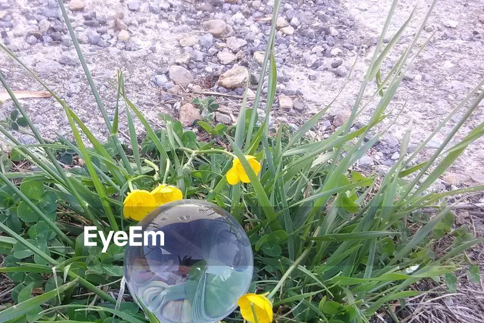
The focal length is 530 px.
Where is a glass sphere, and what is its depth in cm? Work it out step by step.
Position in the image: (189, 264)
Edges: (161, 322), (220, 209)
Size in the image = sqrt((220 - 161)^2 + (322 - 209)^2) = 127 px
Physical size: about 7.7 cm
Distance from the camera = focal length * physical size / size in the image = 530 * 7.7 / 127 = 32.1 cm
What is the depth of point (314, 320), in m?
0.346
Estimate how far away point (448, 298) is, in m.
0.388
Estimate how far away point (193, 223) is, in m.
0.318
